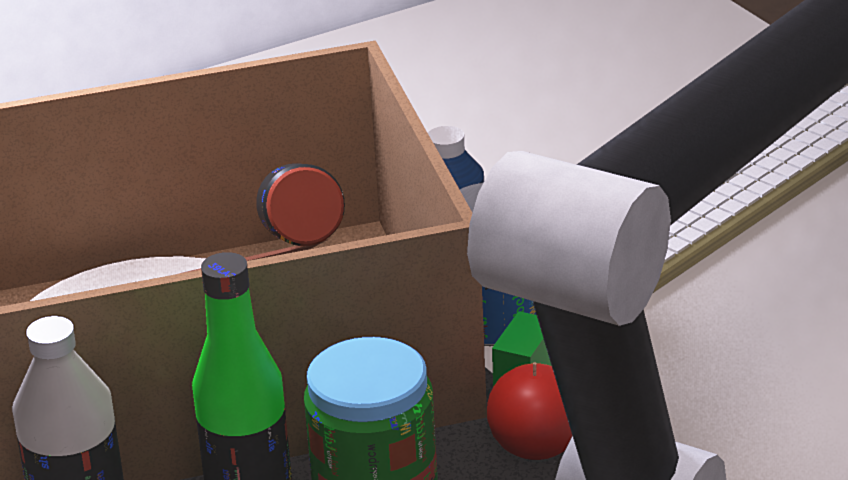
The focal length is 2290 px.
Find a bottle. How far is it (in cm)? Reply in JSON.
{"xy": [237, 384], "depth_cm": 149.9}
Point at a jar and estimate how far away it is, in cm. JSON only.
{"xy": [300, 204], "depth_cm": 171.0}
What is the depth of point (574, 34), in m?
2.228
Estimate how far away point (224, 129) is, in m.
1.860
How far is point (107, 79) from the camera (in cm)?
216.4
